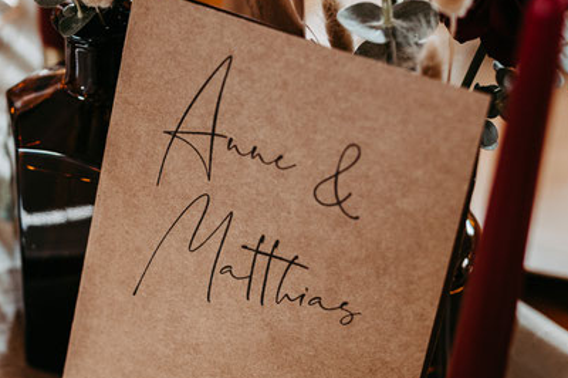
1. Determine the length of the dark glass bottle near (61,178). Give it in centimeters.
16 cm
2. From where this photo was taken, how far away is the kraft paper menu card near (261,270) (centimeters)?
67 cm
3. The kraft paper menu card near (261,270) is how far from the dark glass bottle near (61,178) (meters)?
0.11 m
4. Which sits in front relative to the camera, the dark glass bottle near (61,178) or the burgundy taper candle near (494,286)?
The burgundy taper candle
